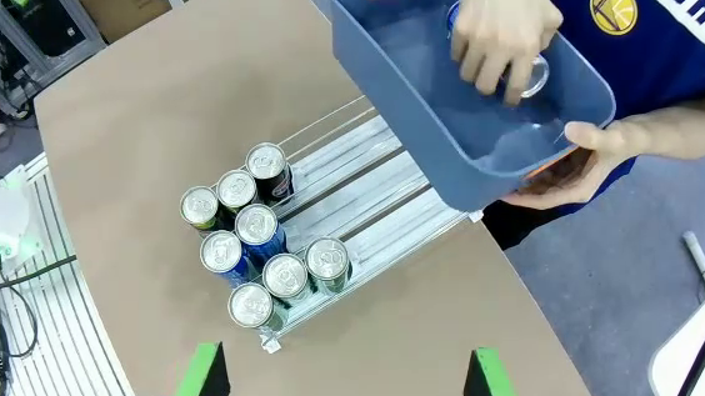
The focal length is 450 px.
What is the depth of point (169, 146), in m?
0.725
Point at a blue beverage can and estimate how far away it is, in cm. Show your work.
Position in the image: (259, 229)
Endpoints: (243, 243), (278, 222)
Size in the image = √((278 - 243)² + (243 - 222)²) = 41 px
Actual size ≈ 4.9 cm
Depth = focal length × actual size / size in the image = 450 × 4.9 / 41 = 53.8 cm
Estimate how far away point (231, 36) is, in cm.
78.4
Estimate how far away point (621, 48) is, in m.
0.440
